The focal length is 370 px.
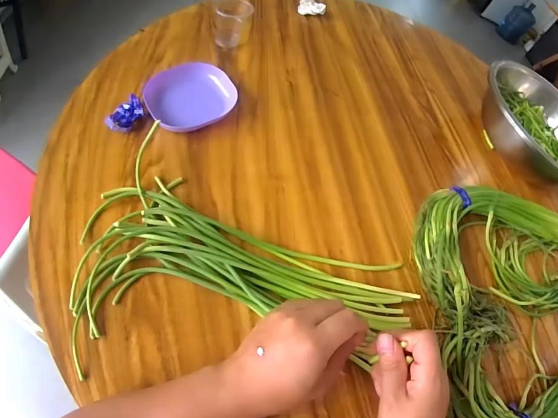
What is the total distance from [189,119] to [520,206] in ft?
1.727

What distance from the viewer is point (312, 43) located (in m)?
0.686

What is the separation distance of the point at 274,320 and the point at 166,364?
0.140 m

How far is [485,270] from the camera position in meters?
0.475

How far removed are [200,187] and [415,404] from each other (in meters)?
0.345

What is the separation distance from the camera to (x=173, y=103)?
0.514 m

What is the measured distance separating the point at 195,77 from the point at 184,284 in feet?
1.032

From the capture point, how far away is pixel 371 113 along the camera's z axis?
601 mm

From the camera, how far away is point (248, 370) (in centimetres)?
28.0

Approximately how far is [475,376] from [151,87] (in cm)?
59.4

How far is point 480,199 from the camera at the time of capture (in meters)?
0.498

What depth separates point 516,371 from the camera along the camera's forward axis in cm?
39.2

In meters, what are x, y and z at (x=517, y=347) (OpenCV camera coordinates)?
(0.326, 0.191, 0.413)

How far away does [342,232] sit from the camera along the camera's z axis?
0.464 meters

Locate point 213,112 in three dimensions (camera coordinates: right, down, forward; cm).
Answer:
(-9.7, -13.6, 51.3)

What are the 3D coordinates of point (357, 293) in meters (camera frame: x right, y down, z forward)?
(0.088, 0.097, 0.409)

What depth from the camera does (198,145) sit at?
501 mm

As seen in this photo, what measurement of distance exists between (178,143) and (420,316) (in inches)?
15.34
